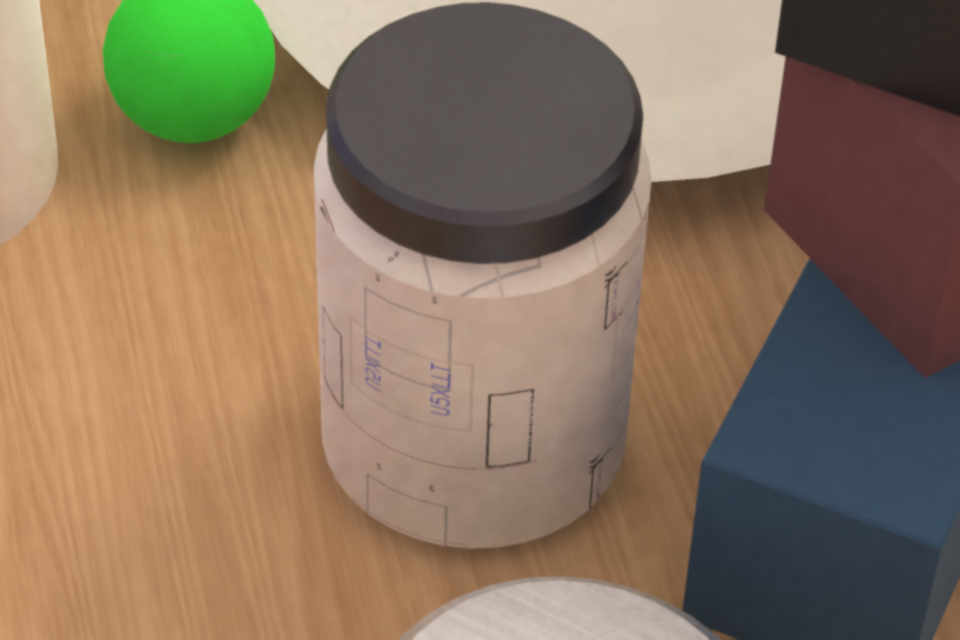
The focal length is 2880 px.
<question>Which one's nearer, the ball near (188, 65) or the jar near (479, 272)?</question>
<answer>the jar</answer>
<question>Where along the depth axis is the spot at pixel (935, 431), counting from the camera?</question>
<answer>23.5 in</answer>
<question>Can you estimate how far the ball near (188, 65) is from the spot at pixel (515, 250)?</question>
<answer>6.1 in</answer>
